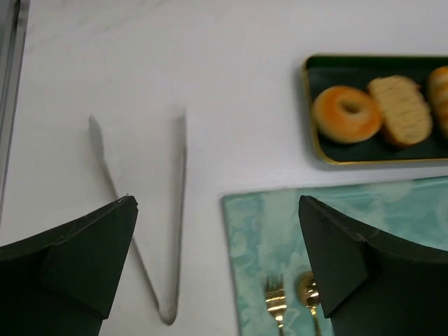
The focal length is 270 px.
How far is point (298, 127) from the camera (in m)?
0.412
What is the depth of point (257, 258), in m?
0.350
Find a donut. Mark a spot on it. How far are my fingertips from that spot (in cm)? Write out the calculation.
Where the fingertips would meet: pixel (215, 201), depth ≈ 14.9 cm
Donut: pixel (347, 117), depth ≈ 37.9 cm
Forward = object depth − fingertip depth = 37.9 − 14.9 = 23.0 cm
Right of the fingertips ≈ 17.5 cm
Down from the fingertips ≈ -9.2 cm
Straight-line distance = √(forward² + right² + down²) = √(23.0² + 17.5² + (-9.2)²) = 30.3 cm
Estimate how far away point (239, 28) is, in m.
0.453
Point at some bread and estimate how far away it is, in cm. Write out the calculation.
Position in the image: (404, 108)
Opposite edges: (391, 76), (414, 144)
Size in pixels = √((414 − 391)² + (144 − 76)²) = 72 px
Physical size ≈ 11.3 cm
Distance from the camera = focal length × physical size / size in pixels = 270 × 11.3 / 72 = 42.4 cm
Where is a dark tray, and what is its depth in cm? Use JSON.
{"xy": [324, 71], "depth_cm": 44.6}
